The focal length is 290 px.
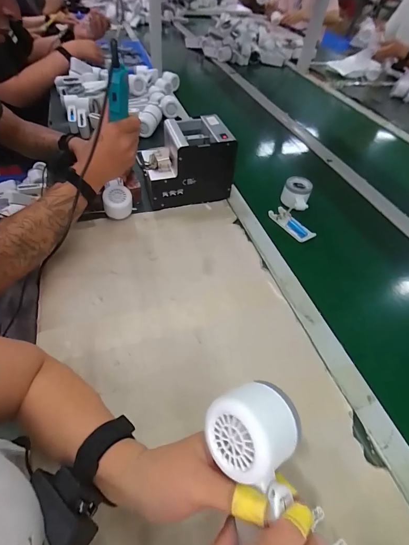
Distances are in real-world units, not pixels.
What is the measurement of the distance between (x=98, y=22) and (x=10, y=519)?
4.609 feet

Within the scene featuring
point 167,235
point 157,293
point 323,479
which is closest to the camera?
point 323,479

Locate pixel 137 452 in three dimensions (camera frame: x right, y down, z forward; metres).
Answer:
(-0.062, 0.158, 0.267)

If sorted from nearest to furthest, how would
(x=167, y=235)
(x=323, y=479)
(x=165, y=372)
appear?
(x=323, y=479), (x=165, y=372), (x=167, y=235)

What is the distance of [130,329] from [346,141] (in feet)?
5.733

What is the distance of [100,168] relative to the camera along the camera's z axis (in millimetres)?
485

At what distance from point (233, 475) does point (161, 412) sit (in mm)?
219

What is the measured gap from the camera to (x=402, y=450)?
395mm

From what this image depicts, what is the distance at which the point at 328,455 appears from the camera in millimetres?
379

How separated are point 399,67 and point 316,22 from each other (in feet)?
1.334

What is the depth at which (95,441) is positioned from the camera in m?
0.274

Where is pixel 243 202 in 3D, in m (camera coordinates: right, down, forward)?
(0.086, -0.167, 0.687)

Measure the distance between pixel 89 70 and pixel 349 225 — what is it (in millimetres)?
950

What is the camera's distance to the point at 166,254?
552 millimetres

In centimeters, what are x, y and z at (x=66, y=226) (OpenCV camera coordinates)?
(-23.2, -7.9, 47.1)

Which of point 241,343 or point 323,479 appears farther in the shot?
point 241,343

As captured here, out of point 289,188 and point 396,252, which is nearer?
point 289,188

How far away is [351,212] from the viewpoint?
0.814 meters

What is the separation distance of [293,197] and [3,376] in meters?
0.604

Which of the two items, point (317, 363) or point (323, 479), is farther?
point (317, 363)

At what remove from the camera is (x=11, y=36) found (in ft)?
3.095

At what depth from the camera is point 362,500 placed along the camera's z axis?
357mm

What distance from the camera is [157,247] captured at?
1.841 ft
